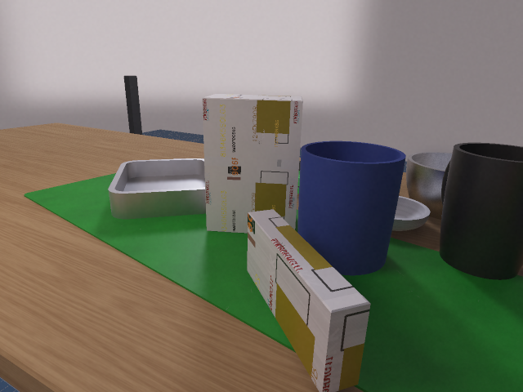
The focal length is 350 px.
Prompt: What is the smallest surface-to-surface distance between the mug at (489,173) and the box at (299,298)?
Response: 15.4 cm

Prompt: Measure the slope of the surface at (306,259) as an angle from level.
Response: 0 deg

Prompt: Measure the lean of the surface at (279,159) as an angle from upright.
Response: 0 deg

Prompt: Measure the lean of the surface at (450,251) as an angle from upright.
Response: 8 deg

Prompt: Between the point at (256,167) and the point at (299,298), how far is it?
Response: 17.4 cm

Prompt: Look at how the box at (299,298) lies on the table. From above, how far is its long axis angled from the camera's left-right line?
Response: 70 deg

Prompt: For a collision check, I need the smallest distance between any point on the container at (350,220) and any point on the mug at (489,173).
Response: 4.4 cm

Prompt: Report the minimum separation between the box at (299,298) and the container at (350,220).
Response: 3.1 cm

